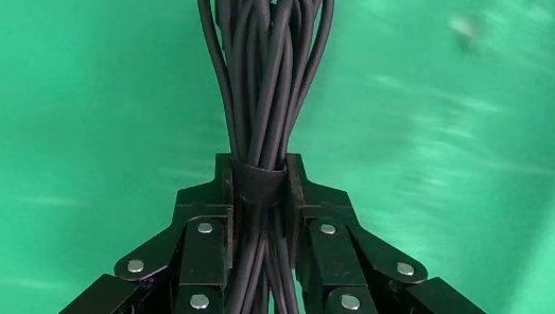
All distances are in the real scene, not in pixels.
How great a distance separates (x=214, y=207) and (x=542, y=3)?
15.2 centimetres

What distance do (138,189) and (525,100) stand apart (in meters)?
0.166

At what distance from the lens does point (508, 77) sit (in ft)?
0.637

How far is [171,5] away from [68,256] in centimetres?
12.5

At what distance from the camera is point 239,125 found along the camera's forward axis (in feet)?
0.485

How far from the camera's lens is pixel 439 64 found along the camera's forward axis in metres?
0.196

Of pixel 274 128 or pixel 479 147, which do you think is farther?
pixel 479 147

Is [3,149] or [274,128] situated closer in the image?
[274,128]

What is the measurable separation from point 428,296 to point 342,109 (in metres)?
0.111

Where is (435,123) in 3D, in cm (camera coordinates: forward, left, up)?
(20.0, -6.5, 1.4)

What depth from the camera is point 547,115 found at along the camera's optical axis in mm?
196

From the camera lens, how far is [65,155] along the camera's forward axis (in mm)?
201

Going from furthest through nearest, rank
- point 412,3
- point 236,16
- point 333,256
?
point 412,3 > point 236,16 > point 333,256

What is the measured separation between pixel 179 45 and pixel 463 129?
12.3cm

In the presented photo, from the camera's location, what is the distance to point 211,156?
199mm

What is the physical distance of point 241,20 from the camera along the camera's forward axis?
0.138 metres

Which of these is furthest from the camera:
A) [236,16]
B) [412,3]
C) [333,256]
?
[412,3]

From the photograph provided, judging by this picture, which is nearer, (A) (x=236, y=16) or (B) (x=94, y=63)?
(A) (x=236, y=16)

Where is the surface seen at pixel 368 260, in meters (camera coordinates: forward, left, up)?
(0.114, -0.022, -0.025)

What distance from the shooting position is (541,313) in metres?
0.225

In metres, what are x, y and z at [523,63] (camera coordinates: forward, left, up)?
(0.193, -0.097, 0.037)

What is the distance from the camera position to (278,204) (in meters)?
0.154

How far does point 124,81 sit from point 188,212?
0.091 meters
